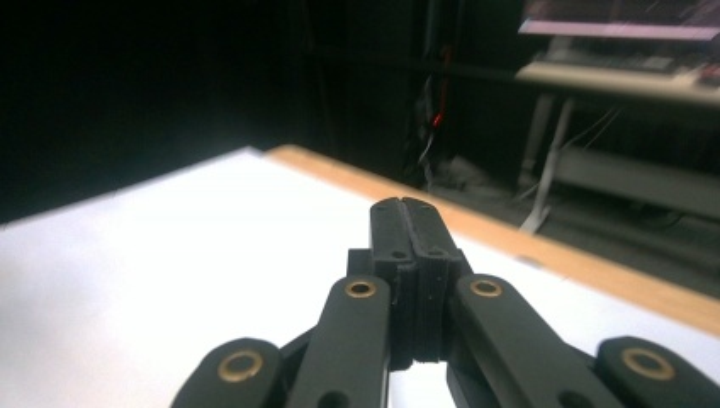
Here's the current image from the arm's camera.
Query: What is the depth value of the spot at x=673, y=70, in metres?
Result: About 1.285 m.
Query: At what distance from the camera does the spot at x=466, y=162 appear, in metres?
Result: About 2.365 m.
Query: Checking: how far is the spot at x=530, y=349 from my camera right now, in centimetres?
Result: About 5.4 cm.
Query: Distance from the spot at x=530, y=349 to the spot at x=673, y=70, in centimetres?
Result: About 170.5 cm.
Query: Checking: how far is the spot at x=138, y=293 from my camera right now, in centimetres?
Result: About 38.9 cm.
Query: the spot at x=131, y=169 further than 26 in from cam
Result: Yes.
